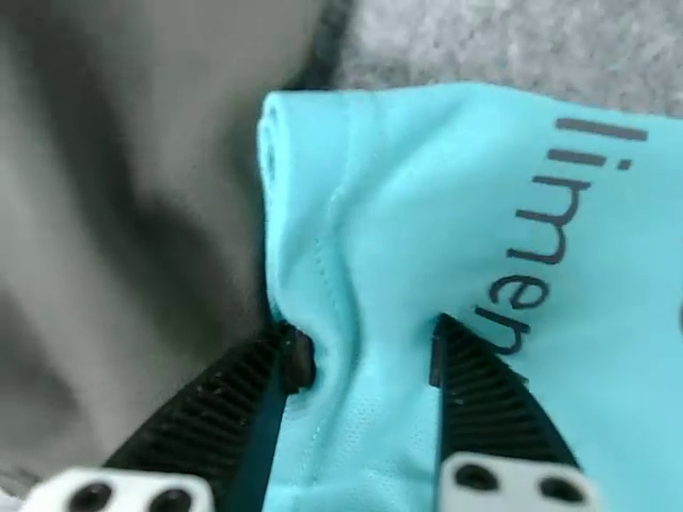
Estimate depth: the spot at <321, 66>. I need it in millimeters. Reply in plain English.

The spot at <321, 66> lies at roughly 107 mm from the camera.

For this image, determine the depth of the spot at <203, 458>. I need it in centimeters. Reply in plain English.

Along the camera's viewing axis, the spot at <203, 458> is 8.3 cm out.

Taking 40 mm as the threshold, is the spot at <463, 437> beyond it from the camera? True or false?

True.

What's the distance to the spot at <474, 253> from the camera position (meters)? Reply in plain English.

The camera sees the spot at <474, 253> at a depth of 0.113 m.

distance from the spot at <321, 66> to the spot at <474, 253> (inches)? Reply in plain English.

Measured point to point, the spot at <321, 66> and the spot at <474, 253> are 2.2 in apart.

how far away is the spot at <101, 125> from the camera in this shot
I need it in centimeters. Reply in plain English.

The distance between the lens and the spot at <101, 125> is 10.9 cm.

